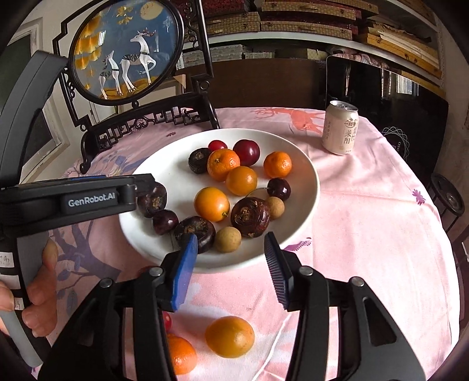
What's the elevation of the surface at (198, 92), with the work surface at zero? 3.4 in
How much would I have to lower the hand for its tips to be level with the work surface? 2.0 in
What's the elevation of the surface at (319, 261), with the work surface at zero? 0.0 in
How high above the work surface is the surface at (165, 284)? 3.5 in
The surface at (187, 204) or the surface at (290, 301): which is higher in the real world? the surface at (290, 301)
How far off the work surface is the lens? 6.5 in
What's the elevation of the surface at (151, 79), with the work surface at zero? 5.8 in
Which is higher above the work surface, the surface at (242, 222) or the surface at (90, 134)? the surface at (90, 134)
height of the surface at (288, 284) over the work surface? 3.3 in
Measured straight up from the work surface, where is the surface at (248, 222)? 1.1 in
